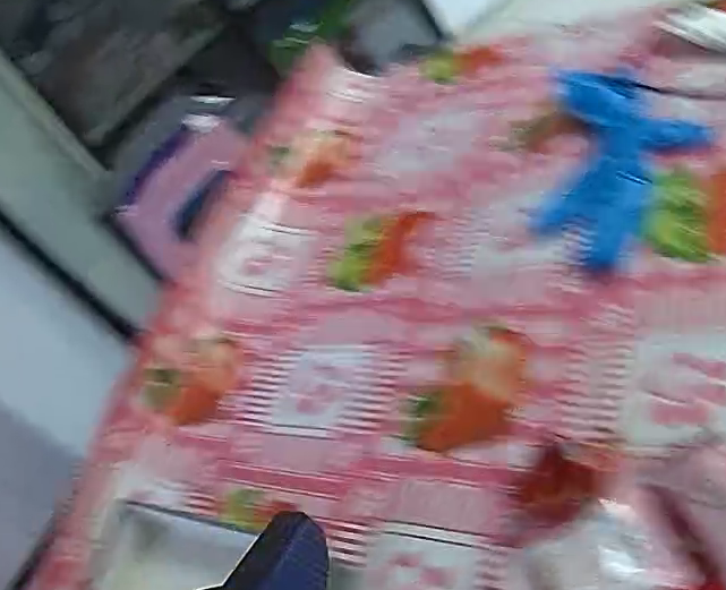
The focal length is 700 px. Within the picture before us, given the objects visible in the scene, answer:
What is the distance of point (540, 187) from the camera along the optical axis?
18.66 inches

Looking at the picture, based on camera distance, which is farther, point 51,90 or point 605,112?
point 51,90

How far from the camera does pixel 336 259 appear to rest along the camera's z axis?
1.836ft

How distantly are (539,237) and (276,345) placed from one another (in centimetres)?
21.7

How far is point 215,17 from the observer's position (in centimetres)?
160.0

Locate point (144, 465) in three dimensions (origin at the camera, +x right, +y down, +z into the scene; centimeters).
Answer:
(-17.6, 12.7, 51.7)

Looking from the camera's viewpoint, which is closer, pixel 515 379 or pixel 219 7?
pixel 515 379

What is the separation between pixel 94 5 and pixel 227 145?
1.828 ft

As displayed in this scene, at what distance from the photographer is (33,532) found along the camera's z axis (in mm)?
1467

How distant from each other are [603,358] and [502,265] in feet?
0.361

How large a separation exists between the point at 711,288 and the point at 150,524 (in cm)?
41.0

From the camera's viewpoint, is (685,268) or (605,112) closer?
(685,268)

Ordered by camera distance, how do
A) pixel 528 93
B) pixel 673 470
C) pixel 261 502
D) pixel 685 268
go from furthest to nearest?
pixel 528 93
pixel 261 502
pixel 685 268
pixel 673 470

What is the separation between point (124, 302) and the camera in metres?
1.341

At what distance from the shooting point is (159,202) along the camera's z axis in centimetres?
131.0

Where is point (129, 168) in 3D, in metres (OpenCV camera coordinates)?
(-0.479, -0.249, 1.337)

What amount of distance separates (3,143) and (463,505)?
1.330 m

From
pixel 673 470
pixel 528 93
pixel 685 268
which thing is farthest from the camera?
pixel 528 93

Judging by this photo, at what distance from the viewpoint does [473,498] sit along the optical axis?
1.148 feet

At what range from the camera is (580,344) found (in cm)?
37.0

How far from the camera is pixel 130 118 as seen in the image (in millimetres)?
1570

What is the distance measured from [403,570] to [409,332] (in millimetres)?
162

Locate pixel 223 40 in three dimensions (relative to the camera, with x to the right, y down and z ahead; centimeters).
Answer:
(-36.9, -61.1, 162.1)
